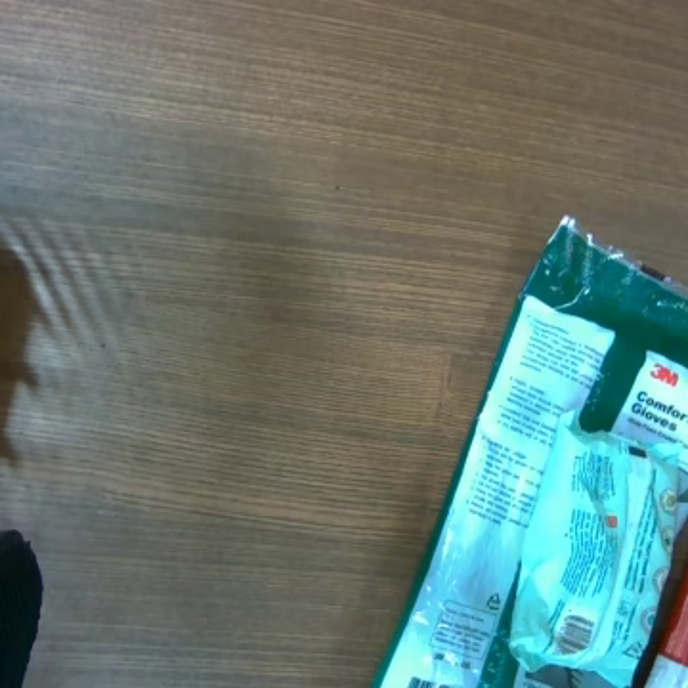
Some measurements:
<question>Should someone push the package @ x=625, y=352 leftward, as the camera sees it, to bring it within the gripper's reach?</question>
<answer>yes</answer>
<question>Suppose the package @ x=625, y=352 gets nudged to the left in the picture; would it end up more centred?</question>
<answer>yes</answer>
